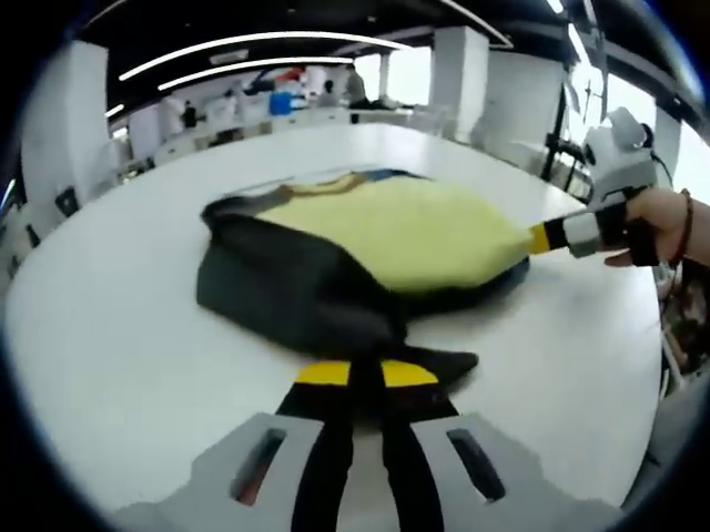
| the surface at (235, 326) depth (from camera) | 0.134 m |
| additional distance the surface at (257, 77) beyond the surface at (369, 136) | 3.358 m |
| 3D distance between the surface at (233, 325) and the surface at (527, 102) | 4.825 m |
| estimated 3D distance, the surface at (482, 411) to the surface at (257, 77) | 6.583 m |
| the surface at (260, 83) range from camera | 3.913 m |
